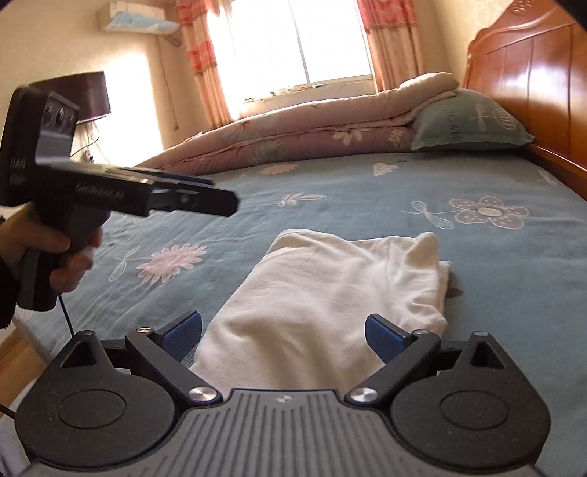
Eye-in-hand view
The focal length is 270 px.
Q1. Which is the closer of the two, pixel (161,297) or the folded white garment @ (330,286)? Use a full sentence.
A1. Of pixel (161,297) and the folded white garment @ (330,286), the shallower in depth is the folded white garment @ (330,286).

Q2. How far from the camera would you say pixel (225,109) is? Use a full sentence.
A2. Measured from the camera, pixel (225,109) is 250cm away.

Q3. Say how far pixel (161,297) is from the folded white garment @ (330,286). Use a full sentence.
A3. The Euclidean distance from pixel (161,297) to the folded white garment @ (330,286) measures 25cm.

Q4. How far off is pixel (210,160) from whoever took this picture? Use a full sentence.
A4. By my estimate, pixel (210,160) is 120cm from the camera.

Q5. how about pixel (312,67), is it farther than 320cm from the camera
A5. no

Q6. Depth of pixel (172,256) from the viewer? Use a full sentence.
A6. The range from the camera to pixel (172,256) is 49cm.

